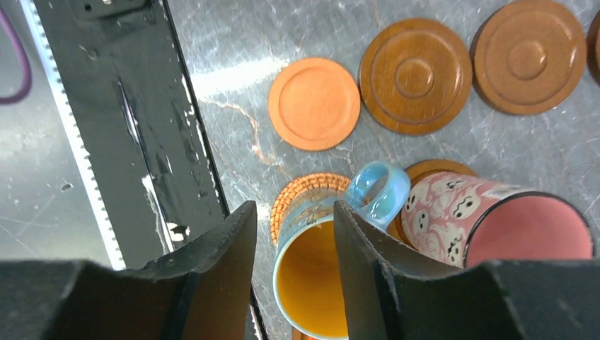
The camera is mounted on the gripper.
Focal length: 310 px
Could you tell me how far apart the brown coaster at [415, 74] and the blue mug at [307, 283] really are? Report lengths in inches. 8.7 in
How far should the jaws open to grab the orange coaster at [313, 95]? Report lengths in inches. 3.5 in
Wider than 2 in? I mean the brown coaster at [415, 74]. Yes
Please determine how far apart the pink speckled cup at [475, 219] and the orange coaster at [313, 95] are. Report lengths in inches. 7.0 in
